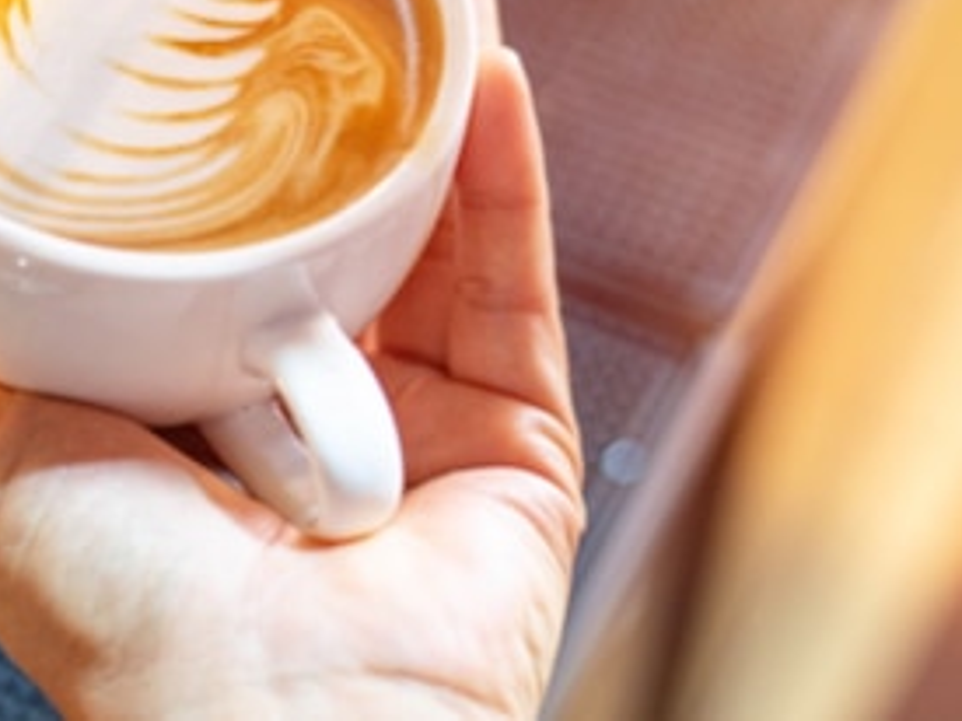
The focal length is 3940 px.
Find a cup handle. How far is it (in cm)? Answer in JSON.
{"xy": [316, 432], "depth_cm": 54.0}
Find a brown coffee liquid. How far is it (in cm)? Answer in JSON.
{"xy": [152, 47], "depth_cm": 58.2}
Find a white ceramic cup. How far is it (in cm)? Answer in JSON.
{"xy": [152, 302], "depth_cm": 53.8}
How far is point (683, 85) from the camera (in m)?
0.721
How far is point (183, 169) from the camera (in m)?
0.568
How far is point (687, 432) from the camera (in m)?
0.662
